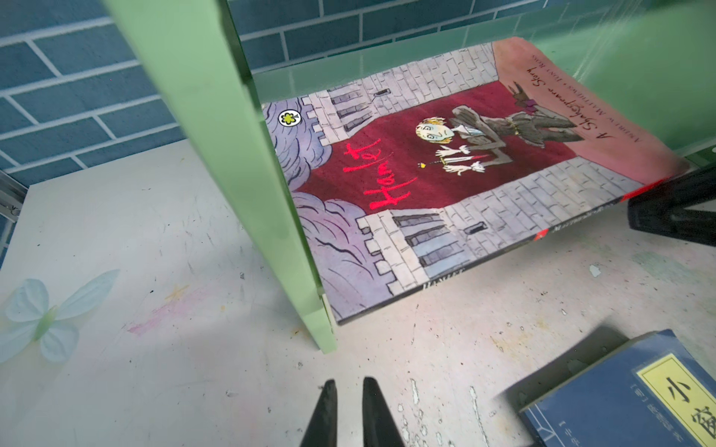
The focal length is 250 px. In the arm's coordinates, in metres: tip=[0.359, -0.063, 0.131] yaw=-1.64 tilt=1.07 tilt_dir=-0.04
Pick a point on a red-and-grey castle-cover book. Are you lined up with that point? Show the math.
Red-and-grey castle-cover book: pixel (441, 159)
Spot straight below the gripper: (352, 411)
Offset right in the picture ≈ 0.047 m
Offset up in the picture ≈ 0.087 m
Picture right, in the arm's axes = (cos(yaw), sin(yaw)) = (cos(-1.64), sin(-1.64)) = (-0.069, -0.998)
Picture up, in the arm's axes = (-sin(yaw), cos(yaw)) = (0.998, -0.069)
Move = offset right × picture right + offset up × picture up = 0.047 × (-0.069, -0.998) + 0.087 × (0.998, -0.069) = (0.084, -0.053) m
Target = tip + move = (0.359, -0.063) + (0.084, -0.053) = (0.443, -0.116) m
Length of the move = √(0.084² + (-0.053)²) = 0.099 m
Lined up (within 0.02 m)? 0.099 ≥ 0.02, so no
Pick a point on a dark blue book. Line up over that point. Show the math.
Dark blue book: pixel (640, 399)
Spot straight below the gripper: (352, 411)
Offset right in the picture ≈ 0.200 m
Offset up in the picture ≈ 0.004 m
Picture right, in the arm's axes = (cos(yaw), sin(yaw)) = (cos(-1.64), sin(-1.64)) = (-0.069, -0.998)
Picture up, in the arm's axes = (-sin(yaw), cos(yaw)) = (0.998, -0.069)
Move = offset right × picture right + offset up × picture up = 0.200 × (-0.069, -0.998) + 0.004 × (0.998, -0.069) = (-0.010, -0.200) m
Target = tip + move = (0.359, -0.063) + (-0.010, -0.200) = (0.349, -0.263) m
Length of the move = √((-0.010)² + (-0.200)²) = 0.200 m
Lined up to begin with (within 0.02 m)? 0.200 ≥ 0.02, so no
